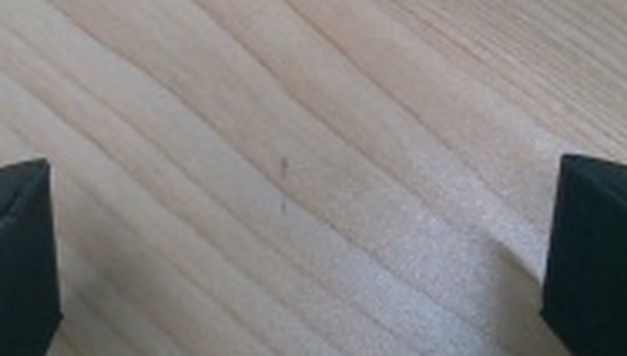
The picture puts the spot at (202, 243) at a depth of 0.109 m.
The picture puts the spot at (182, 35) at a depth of 0.127 m.
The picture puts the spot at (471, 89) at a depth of 0.126 m.
